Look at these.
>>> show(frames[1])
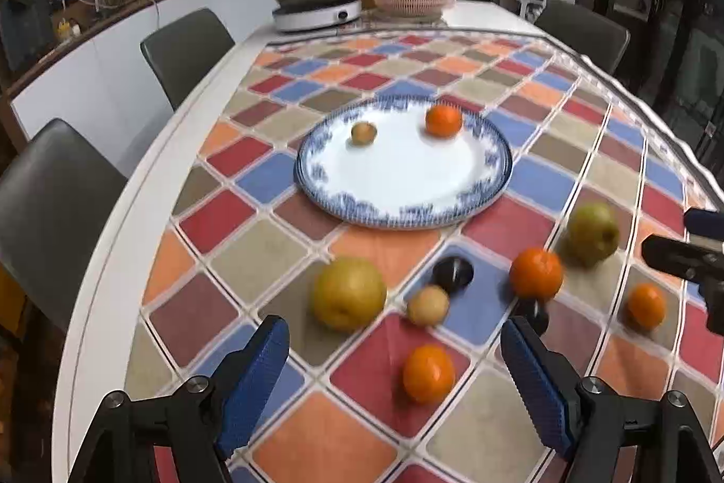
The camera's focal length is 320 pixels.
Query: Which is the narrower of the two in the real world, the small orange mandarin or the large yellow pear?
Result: the small orange mandarin
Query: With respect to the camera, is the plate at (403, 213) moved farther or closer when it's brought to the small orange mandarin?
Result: closer
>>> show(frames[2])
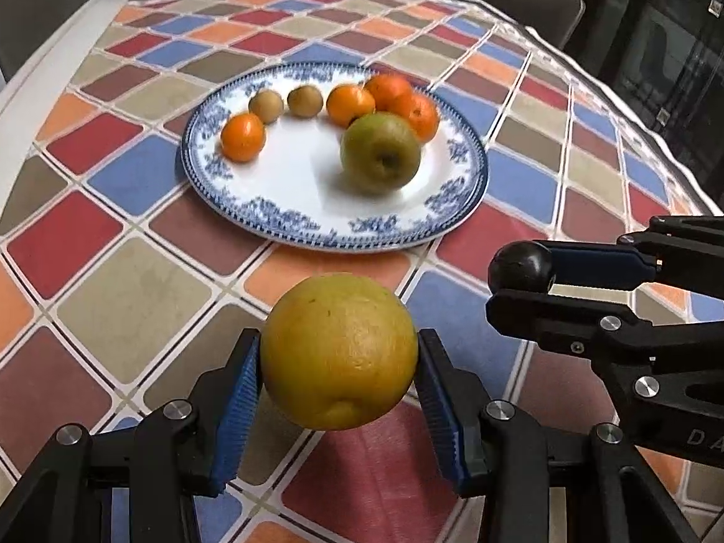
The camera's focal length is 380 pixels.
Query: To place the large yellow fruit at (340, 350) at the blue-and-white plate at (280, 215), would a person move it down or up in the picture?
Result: up
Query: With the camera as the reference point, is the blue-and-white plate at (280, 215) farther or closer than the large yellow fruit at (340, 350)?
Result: farther
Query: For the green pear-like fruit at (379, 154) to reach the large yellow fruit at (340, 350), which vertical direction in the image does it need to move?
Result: down
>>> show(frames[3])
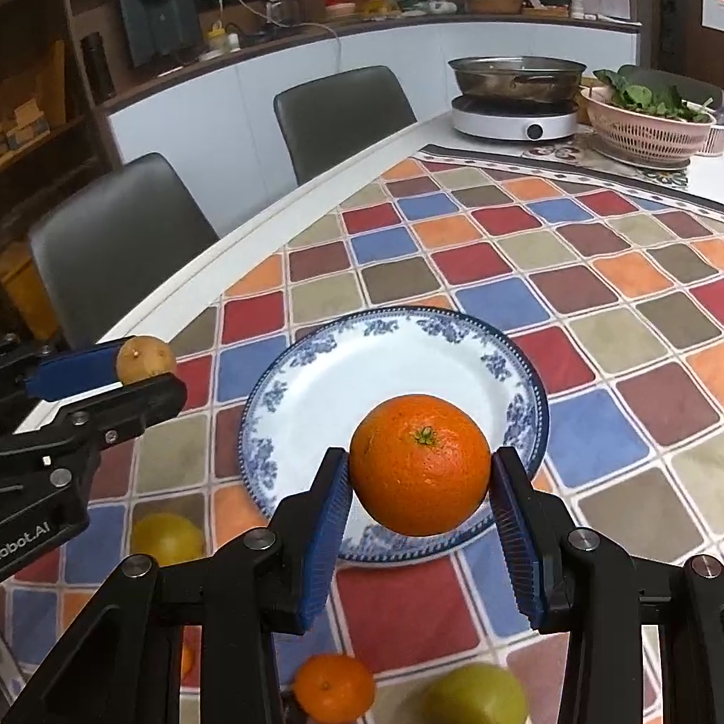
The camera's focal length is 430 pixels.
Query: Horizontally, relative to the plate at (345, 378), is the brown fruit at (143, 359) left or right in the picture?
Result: left
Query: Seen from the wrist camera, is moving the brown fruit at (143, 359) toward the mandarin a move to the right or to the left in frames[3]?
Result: right
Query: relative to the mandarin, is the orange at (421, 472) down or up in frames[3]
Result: up
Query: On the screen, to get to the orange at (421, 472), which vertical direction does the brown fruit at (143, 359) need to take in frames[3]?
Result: down
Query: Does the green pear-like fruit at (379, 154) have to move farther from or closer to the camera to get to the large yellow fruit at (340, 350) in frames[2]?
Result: closer
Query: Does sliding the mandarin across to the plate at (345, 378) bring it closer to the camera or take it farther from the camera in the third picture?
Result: farther
